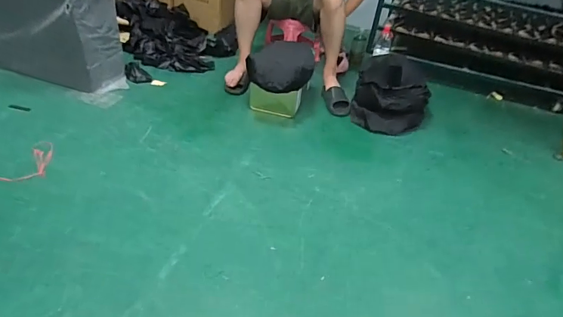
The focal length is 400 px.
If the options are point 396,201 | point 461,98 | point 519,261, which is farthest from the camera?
point 461,98

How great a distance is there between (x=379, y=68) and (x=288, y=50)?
534mm

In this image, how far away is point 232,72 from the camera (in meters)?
2.062

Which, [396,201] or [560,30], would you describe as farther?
[560,30]

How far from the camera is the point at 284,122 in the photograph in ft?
6.076

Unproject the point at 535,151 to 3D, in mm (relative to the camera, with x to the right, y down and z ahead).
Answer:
(1204, -35, 1878)

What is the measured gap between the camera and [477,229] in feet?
4.578

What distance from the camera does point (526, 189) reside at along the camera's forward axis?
1.582 meters

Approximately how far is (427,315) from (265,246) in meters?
0.517

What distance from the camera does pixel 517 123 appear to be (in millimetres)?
2034

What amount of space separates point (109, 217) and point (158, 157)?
33.0 cm

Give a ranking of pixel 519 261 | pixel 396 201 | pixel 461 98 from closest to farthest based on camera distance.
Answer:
pixel 519 261 < pixel 396 201 < pixel 461 98

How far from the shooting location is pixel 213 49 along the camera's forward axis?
7.540 feet

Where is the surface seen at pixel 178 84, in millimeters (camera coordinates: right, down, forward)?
(-514, -368, 1979)

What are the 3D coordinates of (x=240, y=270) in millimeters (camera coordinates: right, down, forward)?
(-125, 338, 1190)

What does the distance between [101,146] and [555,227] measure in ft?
5.674

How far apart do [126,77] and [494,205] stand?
1717mm

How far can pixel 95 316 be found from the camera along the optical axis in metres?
1.025

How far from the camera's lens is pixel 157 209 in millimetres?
1346

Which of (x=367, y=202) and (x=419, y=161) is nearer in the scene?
(x=367, y=202)

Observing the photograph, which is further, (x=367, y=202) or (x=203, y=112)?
(x=203, y=112)

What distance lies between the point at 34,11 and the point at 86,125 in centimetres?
72.5

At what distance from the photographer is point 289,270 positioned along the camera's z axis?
1206 millimetres
